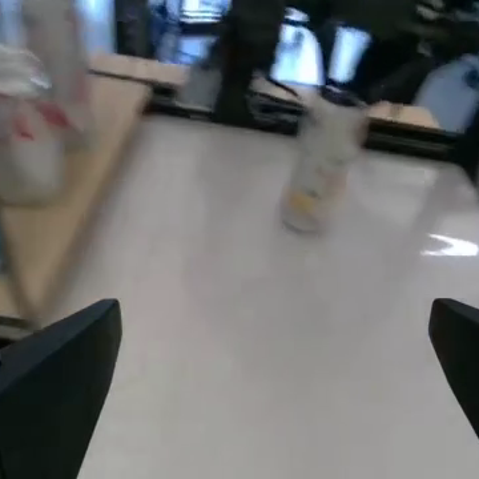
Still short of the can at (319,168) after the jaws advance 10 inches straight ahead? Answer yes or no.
Yes.
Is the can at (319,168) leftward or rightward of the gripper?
right
